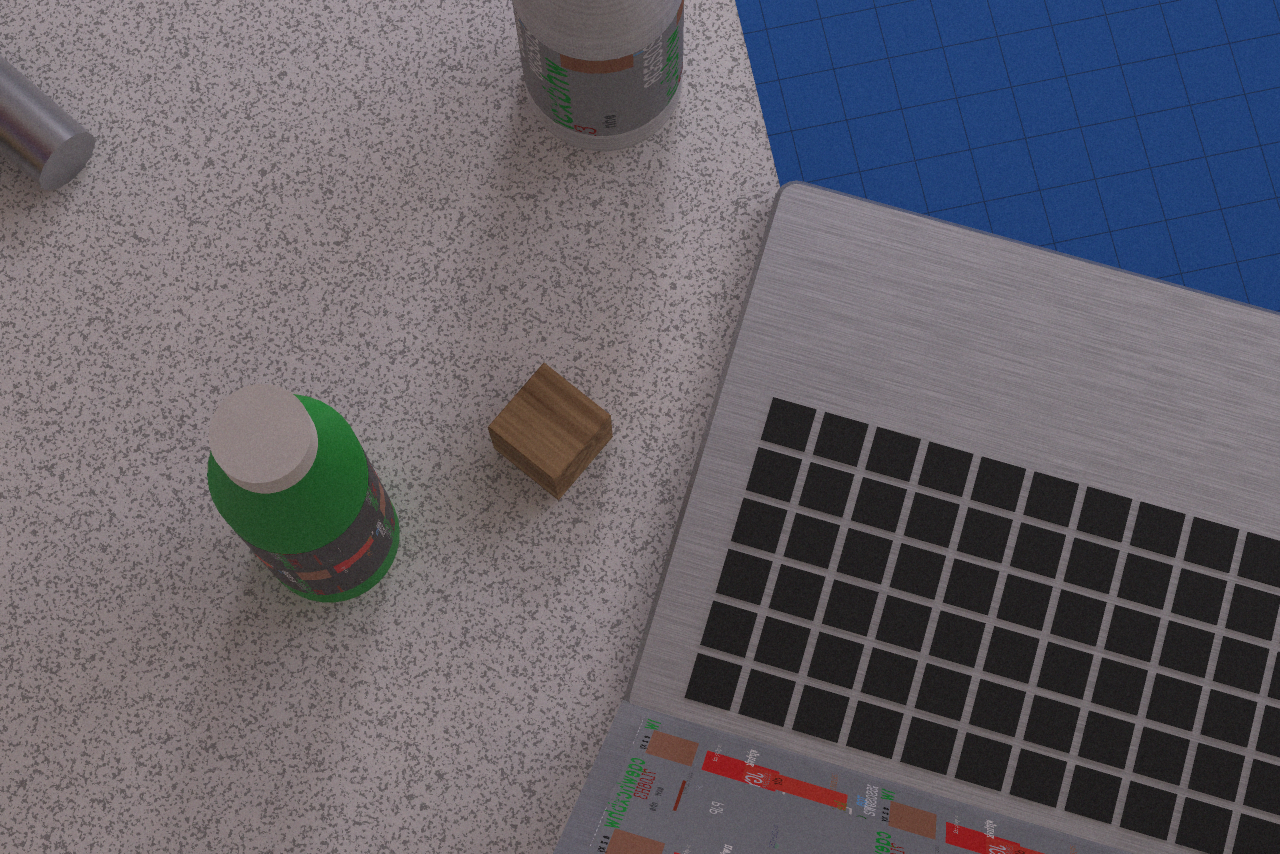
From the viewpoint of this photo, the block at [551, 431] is 29.4 inches away.
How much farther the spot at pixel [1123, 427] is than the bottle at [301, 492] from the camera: 4.5 inches.
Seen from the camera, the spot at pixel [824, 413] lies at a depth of 30.2 inches.
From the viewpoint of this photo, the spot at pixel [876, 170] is 31.6 inches away.
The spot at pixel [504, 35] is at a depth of 32.3 inches.
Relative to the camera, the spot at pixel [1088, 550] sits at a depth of 29.6 inches.
